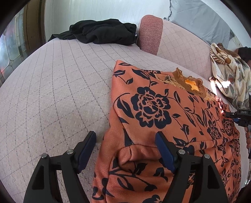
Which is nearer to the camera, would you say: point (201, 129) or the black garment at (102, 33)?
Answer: Going with point (201, 129).
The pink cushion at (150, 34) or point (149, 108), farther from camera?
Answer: I think the pink cushion at (150, 34).
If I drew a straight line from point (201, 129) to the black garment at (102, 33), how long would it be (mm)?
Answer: It's about 422 mm.
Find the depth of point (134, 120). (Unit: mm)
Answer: Estimated at 130 mm.
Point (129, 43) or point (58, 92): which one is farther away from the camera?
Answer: Point (129, 43) sits farther back.
